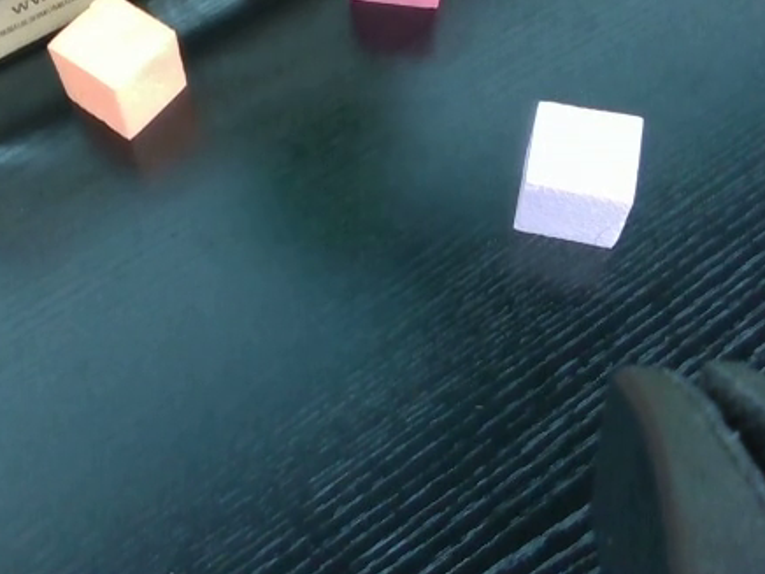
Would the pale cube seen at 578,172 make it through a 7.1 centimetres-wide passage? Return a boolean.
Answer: True
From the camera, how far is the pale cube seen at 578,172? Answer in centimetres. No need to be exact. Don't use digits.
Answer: Thirty-seven centimetres.
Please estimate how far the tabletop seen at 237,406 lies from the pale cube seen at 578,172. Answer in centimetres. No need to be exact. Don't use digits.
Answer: Fourteen centimetres.
